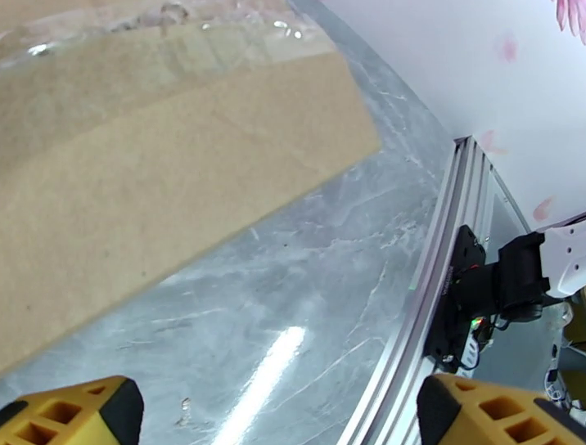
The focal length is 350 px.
Input: When you look at this picture and think about how far things are from the camera, which would you say is nearer, the point at <263, 270> or the point at <538, 72>? Answer in a sentence.
Output: It's the point at <263, 270>.
Input: depth of the point at <398, 110>
Answer in a sentence.
Output: The point at <398, 110> sits about 0.439 meters away.
Input: Of the two, the point at <507, 86> and the point at <143, 303>, which one is farther back? Answer in a sentence.
Output: The point at <507, 86> is further.
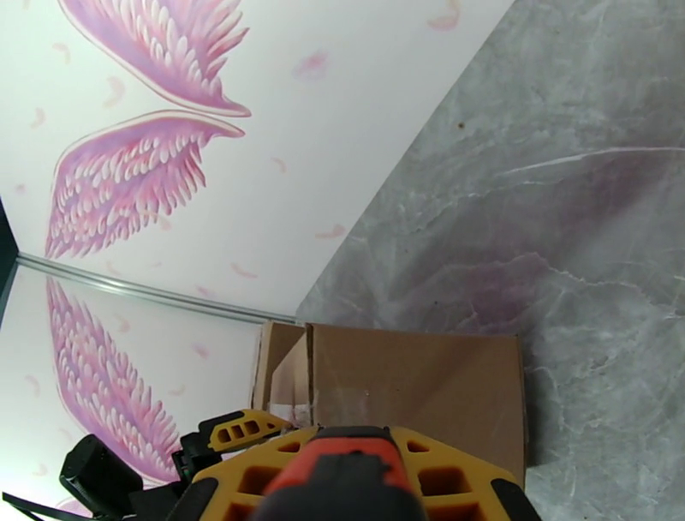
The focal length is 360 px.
Input: When you look at this picture and think about how far things are from the camera, which would you say is nearer, the point at <225, 296> or the point at <497, 230>? Answer in a sentence.
Output: It's the point at <497, 230>.
Input: depth of the point at <193, 372>
Answer in a sentence.
Output: The point at <193, 372> sits about 0.867 meters away.
Input: Of the two, the point at <428, 24> and the point at <228, 365>, which one is farther back? Answer in a sentence.
Output: The point at <228, 365> is further.
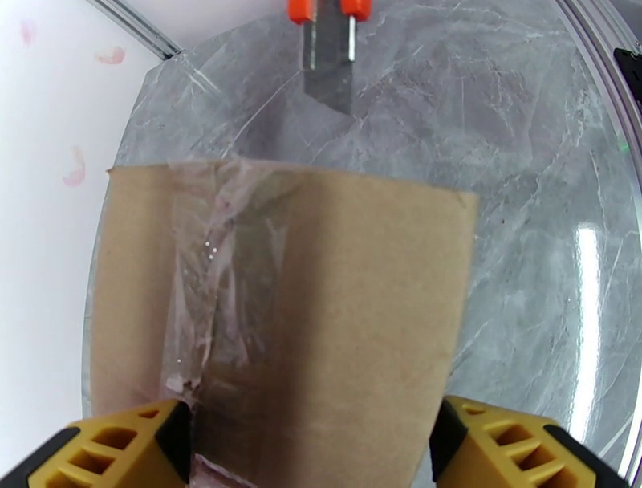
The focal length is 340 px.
Input: When you look at this picture and think about how far things are from the camera, which would you say is nearer, the point at <117, 132> or the point at <114, 258>? Answer in a sentence.
Output: It's the point at <114, 258>.
Input: depth of the point at <117, 320>
Answer in a sentence.
Output: The point at <117, 320> sits about 0.101 meters away.
Input: Of the two, the point at <228, 387> and the point at <501, 12>, which one is farther back? Answer in a sentence.
Output: The point at <501, 12> is further.
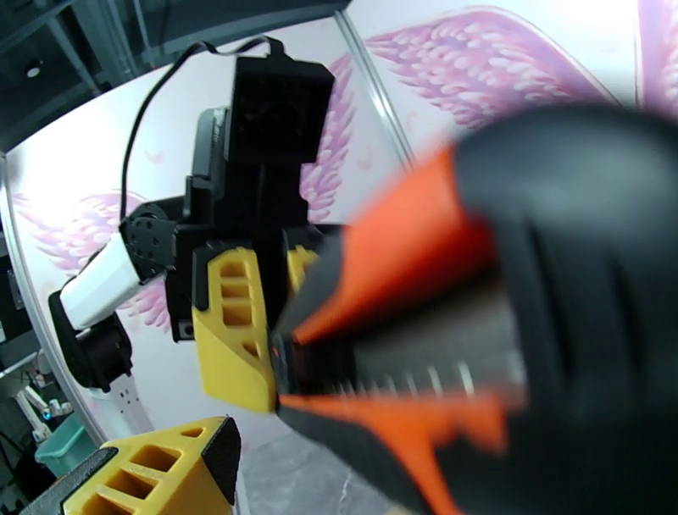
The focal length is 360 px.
Input: When you look at this picture and think about how far things are from the camera, which would you say is nearer, the point at <298, 463> or the point at <270, 186>? Answer in a sentence.
Output: It's the point at <270, 186>.
Input: depth of the point at <330, 328>
Answer in a sentence.
Output: The point at <330, 328> sits about 0.060 meters away.
Input: Of the two, the point at <346, 193> and the point at <269, 25>, which one is farther back? Answer in a sentence.
Output: The point at <269, 25> is further.
